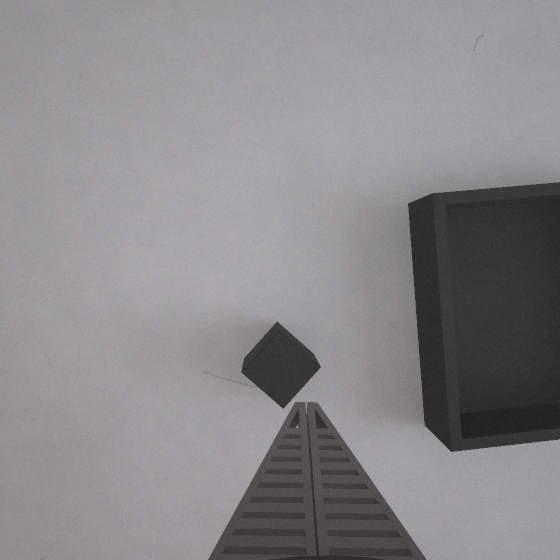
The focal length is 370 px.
Say whether I should move up or down, in my camera's view, to point at the spot at column 271, row 89.
A) up
B) down
A) up
Could you work out how far sideways the hand has to go to line up with the tray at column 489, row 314?
A) 11.0 centimetres to the right
B) 11.0 centimetres to the left
A) 11.0 centimetres to the right
Is the spot at column 271, row 89 on the gripper's right or left side?
A) right
B) left
B) left
Looking down the gripper's axis, how far ahead of the tips is the tray?
A) 7.9 centimetres
B) 4.1 centimetres
A) 7.9 centimetres
What lateral and vertical jog brings the TCP onto the line toward the spot at column 330, row 42?
A) 1.7 centimetres to the right and 12.4 centimetres down
B) 1.7 centimetres to the right and 12.4 centimetres up
B) 1.7 centimetres to the right and 12.4 centimetres up
